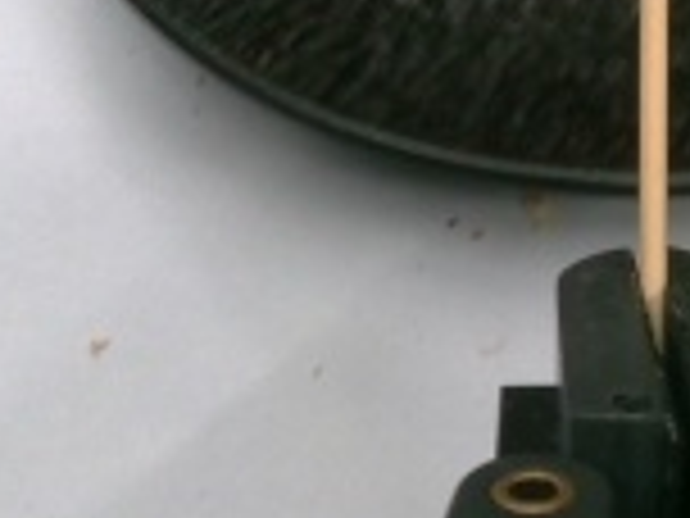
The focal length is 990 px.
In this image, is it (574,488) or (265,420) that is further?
(265,420)

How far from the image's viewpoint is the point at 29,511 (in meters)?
0.152

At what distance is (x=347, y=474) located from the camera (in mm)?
146

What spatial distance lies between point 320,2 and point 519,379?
6.9 cm

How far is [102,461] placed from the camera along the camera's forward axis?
15.3cm

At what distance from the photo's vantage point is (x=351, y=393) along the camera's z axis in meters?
0.152

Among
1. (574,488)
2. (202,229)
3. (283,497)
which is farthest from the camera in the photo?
(202,229)

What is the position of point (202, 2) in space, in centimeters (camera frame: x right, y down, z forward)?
(-2.1, -4.0, 16.3)

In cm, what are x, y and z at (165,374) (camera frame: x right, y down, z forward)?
(-2.6, 1.8, 15.8)

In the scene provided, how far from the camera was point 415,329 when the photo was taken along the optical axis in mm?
155

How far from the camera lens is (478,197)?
164mm

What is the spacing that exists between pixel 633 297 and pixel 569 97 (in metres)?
0.065

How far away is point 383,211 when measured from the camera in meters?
0.165

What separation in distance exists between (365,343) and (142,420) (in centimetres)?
3.5

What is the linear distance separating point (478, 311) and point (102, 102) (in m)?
0.077

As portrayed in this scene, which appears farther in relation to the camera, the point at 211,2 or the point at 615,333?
the point at 211,2

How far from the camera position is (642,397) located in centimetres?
7.6

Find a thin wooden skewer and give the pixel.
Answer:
(651, 6)
